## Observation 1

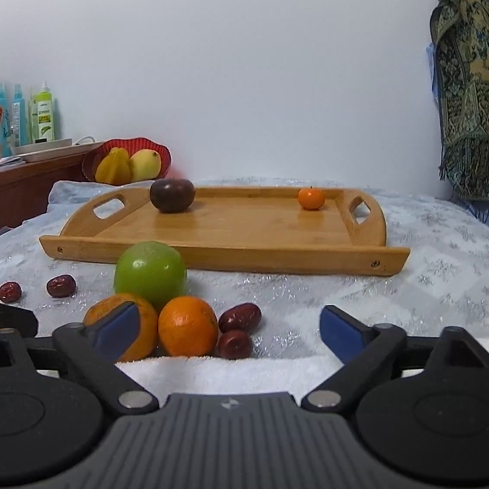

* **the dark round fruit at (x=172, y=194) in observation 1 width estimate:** 0.06 metres
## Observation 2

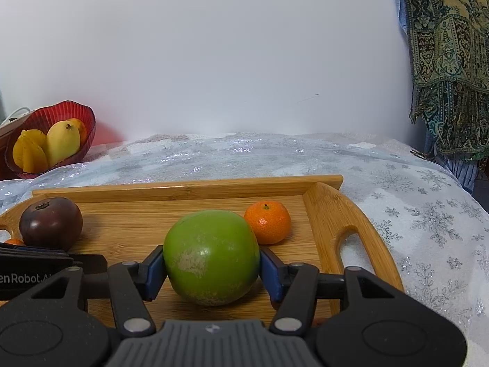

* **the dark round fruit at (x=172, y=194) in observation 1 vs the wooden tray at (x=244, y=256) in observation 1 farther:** the dark round fruit
